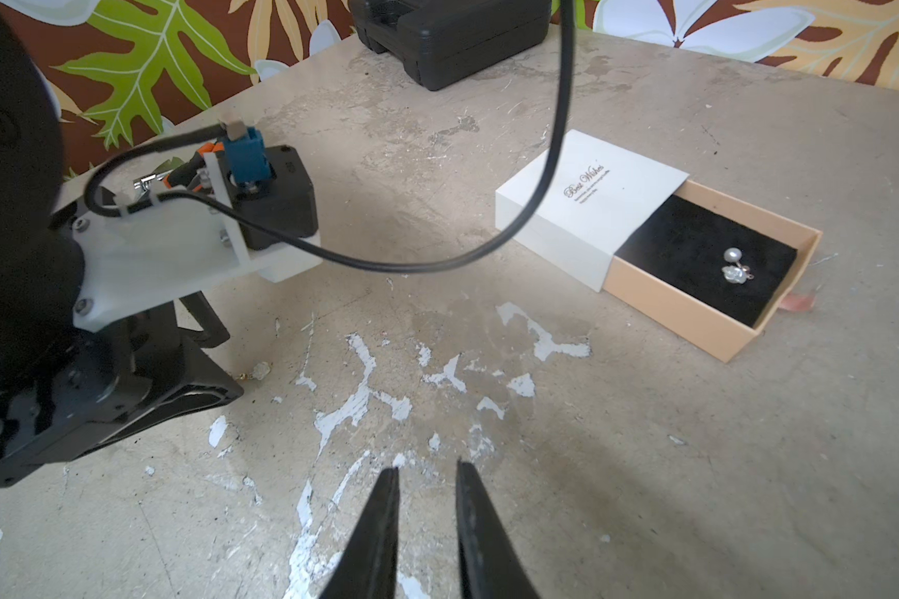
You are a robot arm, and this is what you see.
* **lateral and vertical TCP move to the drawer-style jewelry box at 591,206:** right by 10.8 cm, up by 3.1 cm
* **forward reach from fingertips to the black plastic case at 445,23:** 40.1 cm
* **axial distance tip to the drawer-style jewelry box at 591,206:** 16.5 cm
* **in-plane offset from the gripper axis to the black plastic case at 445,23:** right by 2.0 cm, up by 16.0 cm
